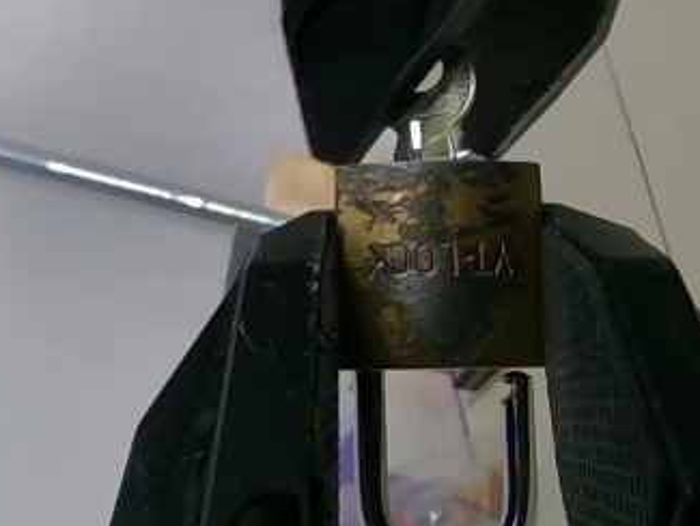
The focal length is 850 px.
Question: Range to the silvery key? Don't guess: give 'can't see it' if it isn't shown.
Answer: 10.8 centimeters

Question: Depth estimate for the surface at (382, 240), please.
Answer: 9.7 centimeters

Question: Estimate the real-world distance between the surface at (190, 356) and the brass padlock near (438, 261). Don't guess: give 'can't see it' if it isn't shown.
Answer: 3.3 centimeters

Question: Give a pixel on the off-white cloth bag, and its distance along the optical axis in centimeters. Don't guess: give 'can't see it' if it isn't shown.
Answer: can't see it

